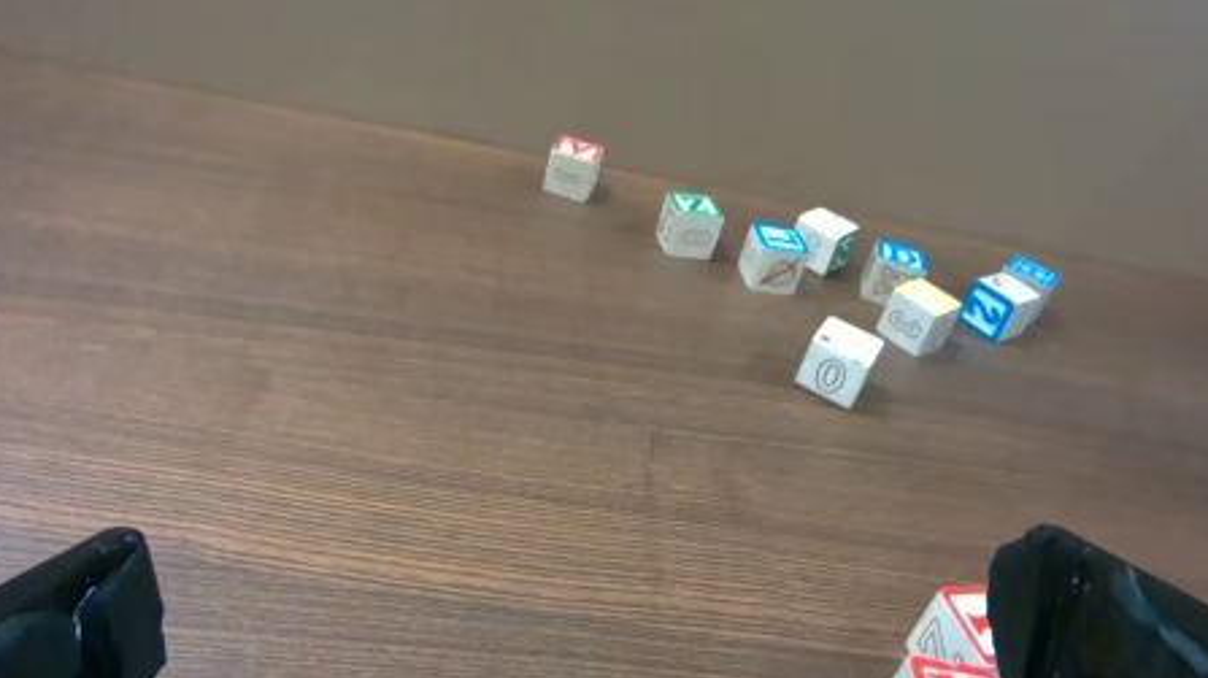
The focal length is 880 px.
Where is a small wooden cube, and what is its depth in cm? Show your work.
Location: (771, 257)
Endpoints: (763, 290), (784, 226)
Apparent span = √((784 - 763)² + (290 - 226)²) = 67 px
Physical span ≈ 4.0 cm
Distance from the camera = focal length · physical span / apparent span = 880 · 4.0 / 67 = 52.5 cm
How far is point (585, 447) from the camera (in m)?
0.372
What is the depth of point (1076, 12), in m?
0.581
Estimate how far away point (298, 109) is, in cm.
61.0
